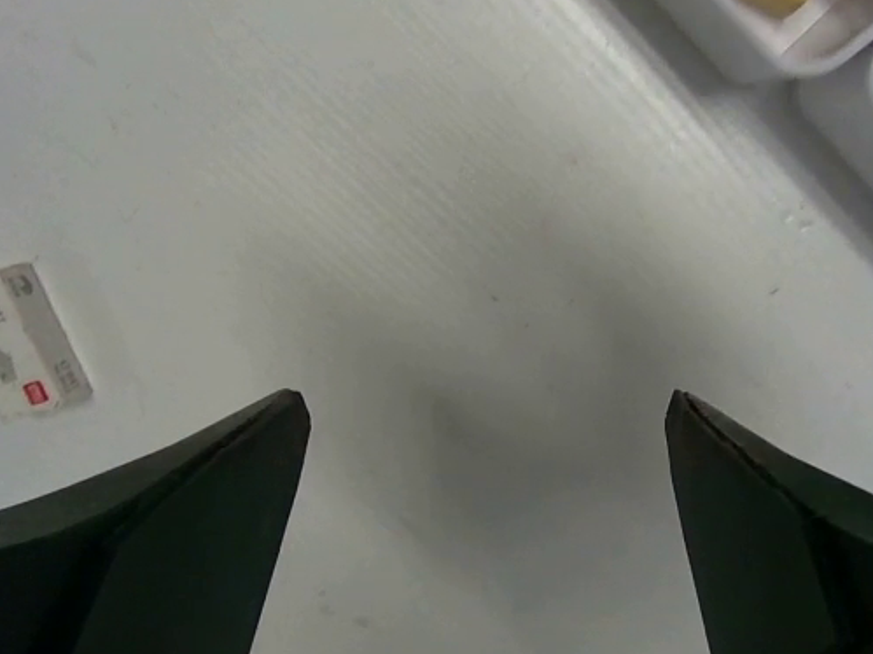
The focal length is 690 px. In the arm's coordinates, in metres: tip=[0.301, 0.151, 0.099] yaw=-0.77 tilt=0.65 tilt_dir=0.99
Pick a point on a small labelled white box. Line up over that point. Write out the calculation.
Small labelled white box: at (14, 341)
Where the gripper would land: (534, 315)
Gap right in the image ≈ -0.190 m
Gap up in the image ≈ -0.015 m
Image right, in the arm's axes = (cos(yaw), sin(yaw)) = (cos(-0.77), sin(-0.77)) = (0.718, -0.696)
Image up, in the arm's axes = (-sin(yaw), cos(yaw)) = (0.696, 0.718)
Move = gap right × image right + gap up × image up = -0.190 × (0.718, -0.696) + (-0.015) × (0.696, 0.718) = (-0.147, 0.121) m
Target = tip + move = (0.301, 0.151) + (-0.147, 0.121) = (0.154, 0.272) m
Length of the move = √((-0.147)² + 0.121²) = 0.190 m
Lined up before the move (within 0.02 m)? 0.190 ≥ 0.02, so no
